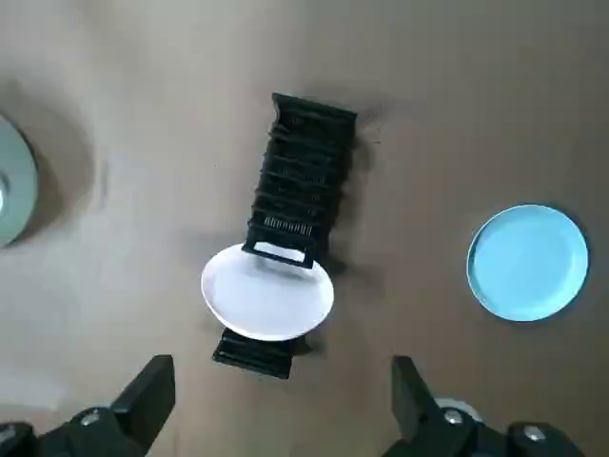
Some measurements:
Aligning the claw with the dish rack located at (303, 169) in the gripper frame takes 3 mm right and 98 mm up.
